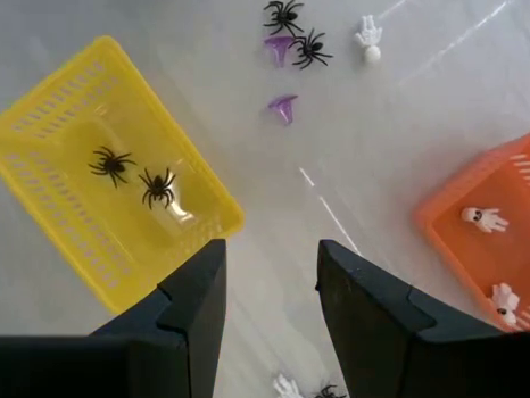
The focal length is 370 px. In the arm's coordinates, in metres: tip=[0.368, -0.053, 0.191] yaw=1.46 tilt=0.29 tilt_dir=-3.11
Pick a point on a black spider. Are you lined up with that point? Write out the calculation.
Black spider: pixel (109, 166)
Going straight down, the gripper lands at: (270, 205)
Gap right in the picture ≈ -0.127 m
Gap up in the picture ≈ 0.031 m
Picture right, in the arm's axes = (cos(yaw), sin(yaw)) = (cos(1.46), sin(1.46)) = (0.111, 0.994)
Picture up, in the arm's axes = (-sin(yaw), cos(yaw)) = (-0.994, 0.111)
Move = gap right × picture right + gap up × picture up = -0.127 × (0.111, 0.994) + 0.031 × (-0.994, 0.111) = (-0.045, -0.123) m
Goal = tip + move = (0.368, -0.053) + (-0.045, -0.123) = (0.323, -0.176) m
Distance to move = √((-0.045)² + (-0.123)²) = 0.131 m
Lined up (within 0.02 m)? 0.131 ≥ 0.02, so no
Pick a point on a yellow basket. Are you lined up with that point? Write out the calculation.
Yellow basket: pixel (92, 108)
Going straight down, the gripper lands at: (270, 205)
Gap right in the picture ≈ -0.137 m
Gap up in the picture ≈ 0.075 m
Picture right, in the arm's axes = (cos(yaw), sin(yaw)) = (cos(1.46), sin(1.46)) = (0.111, 0.994)
Picture up, in the arm's axes = (-sin(yaw), cos(yaw)) = (-0.994, 0.111)
Move = gap right × picture right + gap up × picture up = -0.137 × (0.111, 0.994) + 0.075 × (-0.994, 0.111) = (-0.090, -0.128) m
Goal = tip + move = (0.368, -0.053) + (-0.090, -0.128) = (0.278, -0.181) m
Distance to move = √((-0.090)² + (-0.128)²) = 0.156 m
Lined up (within 0.02 m)? 0.156 ≥ 0.02, so no
